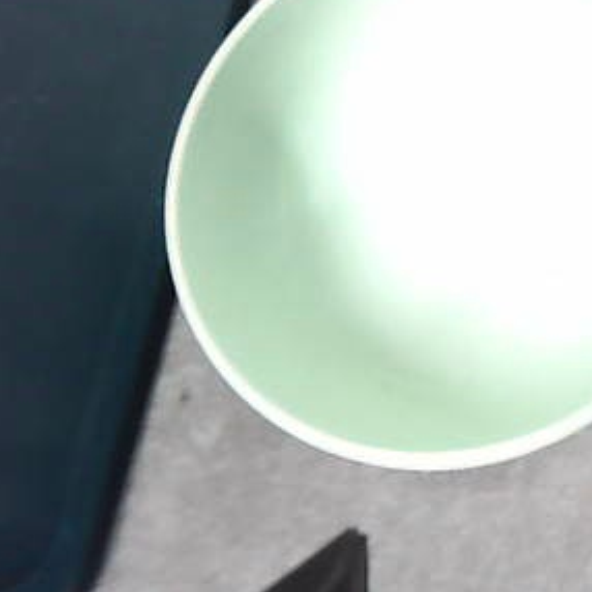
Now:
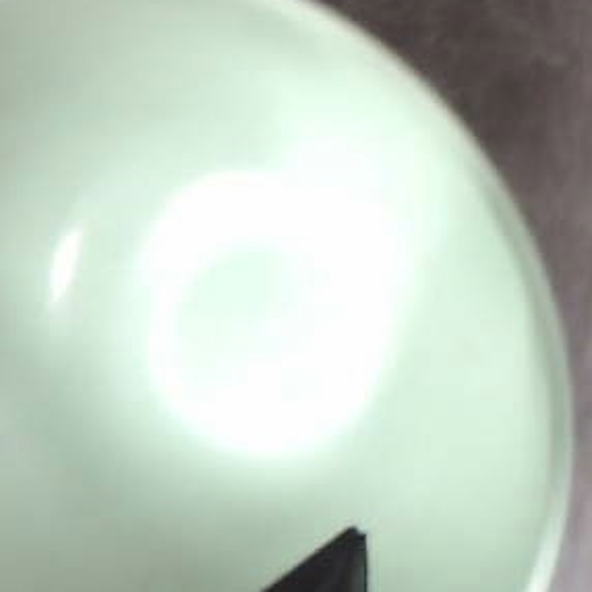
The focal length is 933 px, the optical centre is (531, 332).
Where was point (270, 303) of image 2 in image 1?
[493, 209]
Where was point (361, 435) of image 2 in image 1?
[552, 301]
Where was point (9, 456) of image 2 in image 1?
[298, 292]
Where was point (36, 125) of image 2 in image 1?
[376, 53]
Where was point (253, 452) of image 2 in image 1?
[468, 317]
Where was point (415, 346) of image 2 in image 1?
out of view
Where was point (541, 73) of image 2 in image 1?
out of view
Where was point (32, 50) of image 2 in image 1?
out of view
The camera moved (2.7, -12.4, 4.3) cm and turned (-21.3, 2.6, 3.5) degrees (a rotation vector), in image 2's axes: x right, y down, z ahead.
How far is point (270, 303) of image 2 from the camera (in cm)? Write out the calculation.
Match in image 1: (493, 209)
Lens distortion: small
Without the rotation = (493, 209) rotated by (21.3, -2.6, -3.5) degrees = (422, -178)
Disparity in y = -178 - 303 = -481 px
Pixels from centre = -178 - 332 = -510 px
Depth = (focal length * move down - pixels from centre * move ahead) / disparity = (933 * (-12.4) - (-510) * 4.3) / (-481) = (-11569.2 - (-2193)) / (-481) = -9376.2 / (-481) = 19.5 cm
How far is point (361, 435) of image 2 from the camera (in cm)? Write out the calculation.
Match in image 1: (552, 301)
Lens distortion: small
Without the rotation = (552, 301) rotated by (21.3, -2.6, -3.5) degrees = (496, -68)
Disparity in y = -68 - 435 = -503 px
Pixels from centre = -68 - 332 = -400 px
Depth = (focal length * move down - pixels from centre * move ahead) / disparity = (933 * (-12.4) - (-400) * 4.3) / (-503) = (-11569.2 - (-1720)) / (-503) = -9849.2 / (-503) = 19.6 cm
